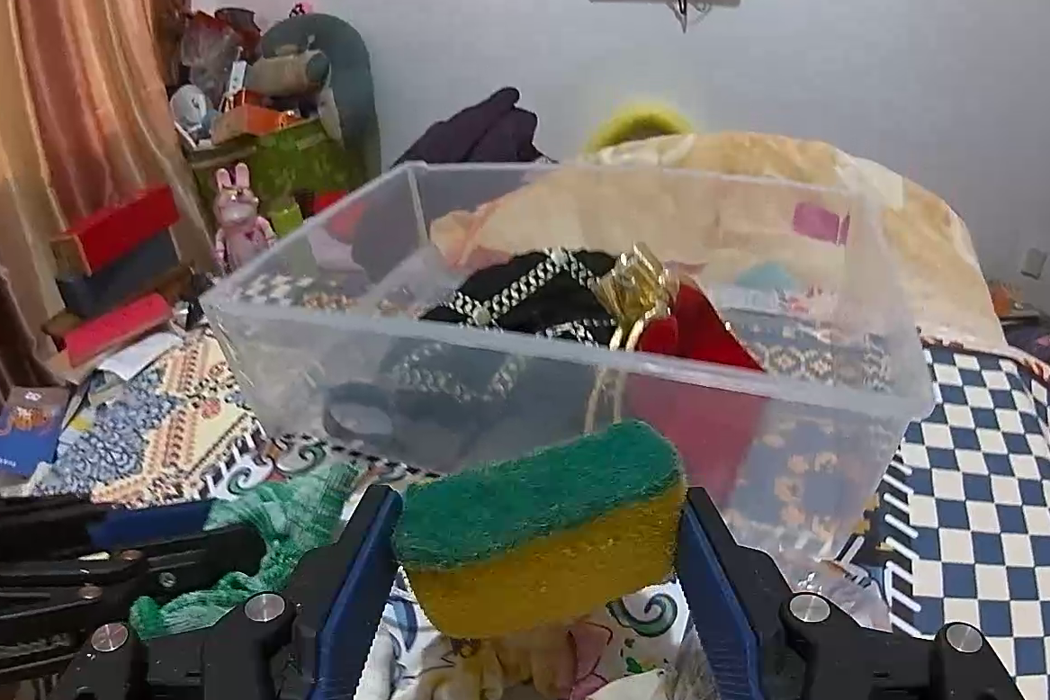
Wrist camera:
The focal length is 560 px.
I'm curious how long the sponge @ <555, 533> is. 5.7 cm
